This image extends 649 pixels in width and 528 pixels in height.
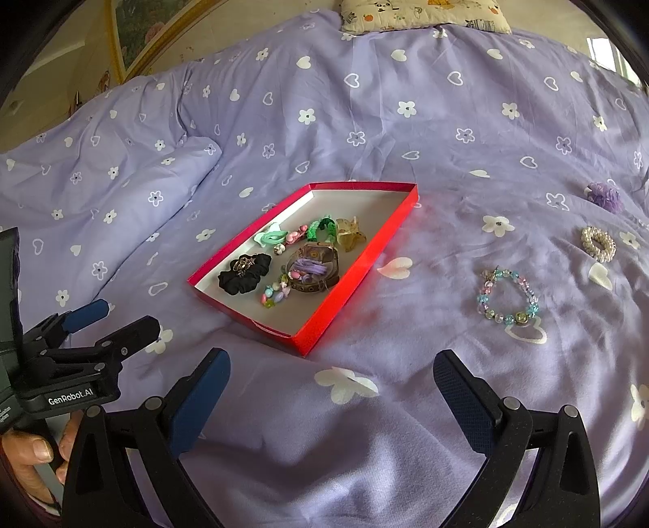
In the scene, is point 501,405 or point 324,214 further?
point 324,214

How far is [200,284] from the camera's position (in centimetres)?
31.2

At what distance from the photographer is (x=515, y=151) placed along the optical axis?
1.153 feet

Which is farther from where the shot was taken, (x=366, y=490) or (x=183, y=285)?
(x=183, y=285)

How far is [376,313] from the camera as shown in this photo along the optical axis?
0.669 feet

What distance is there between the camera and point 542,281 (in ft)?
0.576

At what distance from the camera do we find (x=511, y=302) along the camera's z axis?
6.80 inches

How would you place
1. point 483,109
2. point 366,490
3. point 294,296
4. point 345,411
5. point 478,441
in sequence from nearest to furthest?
point 478,441
point 366,490
point 345,411
point 294,296
point 483,109

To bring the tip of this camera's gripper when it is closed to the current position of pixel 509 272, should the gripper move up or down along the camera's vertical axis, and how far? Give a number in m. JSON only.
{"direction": "up", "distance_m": 0.042}

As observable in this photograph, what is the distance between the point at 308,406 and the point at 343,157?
0.501m

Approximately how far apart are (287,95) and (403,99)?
285mm

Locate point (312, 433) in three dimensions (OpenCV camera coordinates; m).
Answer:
(-0.010, 0.085, 0.118)

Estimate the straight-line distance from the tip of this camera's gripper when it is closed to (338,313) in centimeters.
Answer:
9.0

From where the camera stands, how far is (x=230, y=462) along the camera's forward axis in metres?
0.121

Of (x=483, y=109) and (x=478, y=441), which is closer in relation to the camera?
(x=478, y=441)

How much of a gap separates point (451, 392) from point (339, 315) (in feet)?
0.453

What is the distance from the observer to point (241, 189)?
1.825 ft

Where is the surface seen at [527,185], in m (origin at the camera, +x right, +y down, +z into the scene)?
(0.315, -0.148, 0.285)

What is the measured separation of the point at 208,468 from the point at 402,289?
21.6cm

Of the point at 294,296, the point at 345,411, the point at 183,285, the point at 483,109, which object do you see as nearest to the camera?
the point at 345,411

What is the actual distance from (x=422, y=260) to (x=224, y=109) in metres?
0.738

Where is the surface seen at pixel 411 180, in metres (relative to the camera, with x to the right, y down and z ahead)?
(0.137, -0.166, 0.383)

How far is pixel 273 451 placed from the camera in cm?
11.7

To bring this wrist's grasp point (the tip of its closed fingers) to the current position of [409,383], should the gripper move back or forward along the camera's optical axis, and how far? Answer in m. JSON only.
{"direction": "forward", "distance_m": 0.022}

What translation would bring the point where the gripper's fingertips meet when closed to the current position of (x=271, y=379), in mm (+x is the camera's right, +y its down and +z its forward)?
(-40, 30, 23)

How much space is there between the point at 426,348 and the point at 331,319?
0.084 meters

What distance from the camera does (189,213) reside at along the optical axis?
566mm
